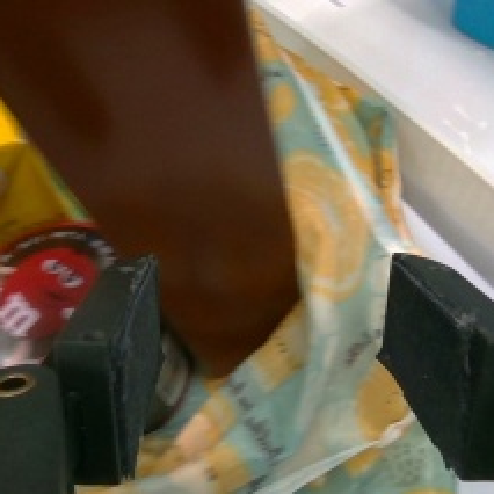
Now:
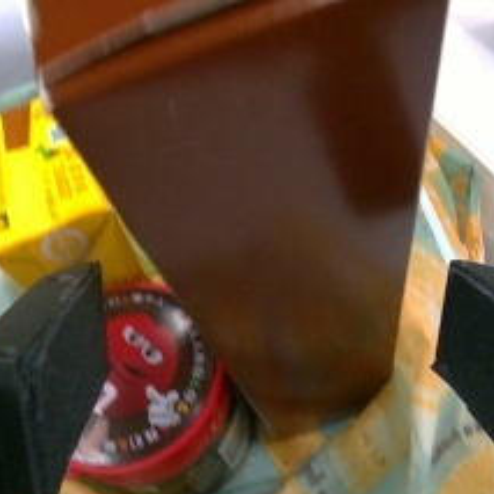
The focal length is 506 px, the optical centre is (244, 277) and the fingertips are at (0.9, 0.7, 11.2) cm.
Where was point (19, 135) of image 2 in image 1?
out of view
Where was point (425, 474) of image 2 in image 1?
[340, 373]
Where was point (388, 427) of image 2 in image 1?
[302, 335]
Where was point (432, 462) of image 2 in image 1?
[346, 364]
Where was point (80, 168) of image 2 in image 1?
out of view
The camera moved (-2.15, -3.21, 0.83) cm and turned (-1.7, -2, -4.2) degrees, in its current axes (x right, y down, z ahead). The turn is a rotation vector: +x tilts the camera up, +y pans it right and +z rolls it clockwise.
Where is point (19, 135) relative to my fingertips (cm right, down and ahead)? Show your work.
Match in image 1: out of view, so can't triangulate
Depth by eye ≈ 17.4 cm
Right of the camera = (x − centre x) × depth / focal length = (19 − 244) × 17.4 / 506 = -7.7 cm
Down from the camera = (y − centre y) × depth / focal length = (135 − 277) × 17.4 / 506 = -4.9 cm
From the fingertips = (right, down, depth) − fingertips = (-7.7, -4.9, 17.4) − (0.9, 0.7, 11.2) = (-8.6, -5.6, 6.2) cm
Between the fingers? no
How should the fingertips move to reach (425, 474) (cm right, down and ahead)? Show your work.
Match in image 1: (340, 373)
Lens distortion: small
With the camera's turn undone = (340, 373) rotated by (1.7, 2, 4.2) degrees = (351, 366)
Shift in y = 366 − 474 = -108 px
Pixels from centre = 366 − 277 = 89 px
Depth = (focal length × move down − pixels from centre × move ahead) / shift = (506 × (-3.21) − 89 × 0.83) / (-108) = (-1624.26 − 73.87) / (-108) = -1698.13 / (-108) = 15.7 cm
Right of the camera = (x − centre x) × depth / focal length = (425 − 244) × 15.7 / 506 = 5.6 cm
Down from the camera = (y − centre y) × depth / focal length = (474 − 277) × 15.7 / 506 = 6.1 cm
From the fingertips = (right, down, depth) − fingertips = (5.6, 6.1, 15.7) − (0.9, 0.7, 11.2) = (4.7, 5.4, 4.5) cm
Between the fingers? no
